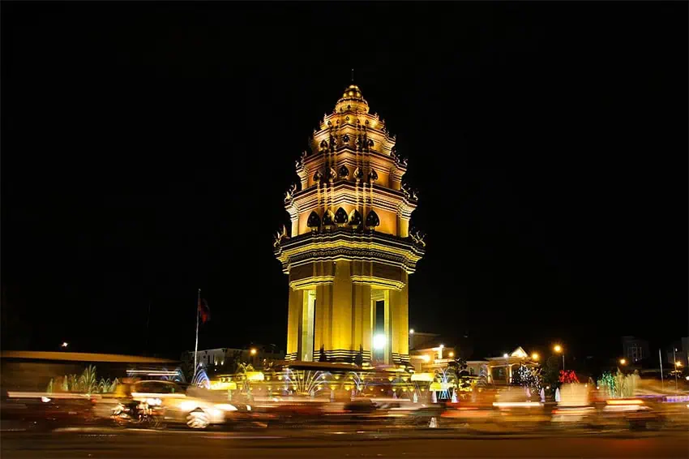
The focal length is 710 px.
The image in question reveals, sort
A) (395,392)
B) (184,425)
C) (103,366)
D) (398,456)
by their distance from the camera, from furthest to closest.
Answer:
(395,392) > (103,366) > (184,425) > (398,456)

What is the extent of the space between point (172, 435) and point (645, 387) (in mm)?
25947

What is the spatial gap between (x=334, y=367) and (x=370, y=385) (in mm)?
2283

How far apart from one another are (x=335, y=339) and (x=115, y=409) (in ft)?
71.3

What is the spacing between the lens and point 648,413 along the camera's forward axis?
2258 centimetres

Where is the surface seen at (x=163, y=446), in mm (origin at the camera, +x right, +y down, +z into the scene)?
(-3997, 4784, 15586)

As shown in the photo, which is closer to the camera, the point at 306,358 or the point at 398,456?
the point at 398,456

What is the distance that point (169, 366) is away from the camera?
88.4 feet

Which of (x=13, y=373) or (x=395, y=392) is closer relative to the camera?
(x=13, y=373)

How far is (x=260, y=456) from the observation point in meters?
13.8

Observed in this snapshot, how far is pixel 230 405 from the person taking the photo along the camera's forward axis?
2136 centimetres

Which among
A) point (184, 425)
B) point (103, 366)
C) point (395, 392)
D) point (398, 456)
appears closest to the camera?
point (398, 456)

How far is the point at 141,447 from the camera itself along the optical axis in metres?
15.4

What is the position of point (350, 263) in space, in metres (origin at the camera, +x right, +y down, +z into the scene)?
(0.38, 2.17, 44.41)

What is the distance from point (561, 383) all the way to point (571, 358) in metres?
15.9

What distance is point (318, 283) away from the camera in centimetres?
4491

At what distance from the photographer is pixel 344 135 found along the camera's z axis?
48.2 metres

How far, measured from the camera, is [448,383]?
48.3m

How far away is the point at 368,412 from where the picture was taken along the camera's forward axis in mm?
22828

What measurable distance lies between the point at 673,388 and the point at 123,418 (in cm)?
5362

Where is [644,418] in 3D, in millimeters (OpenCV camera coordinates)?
(9460, 5978, 22312)

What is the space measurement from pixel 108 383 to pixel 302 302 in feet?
60.8
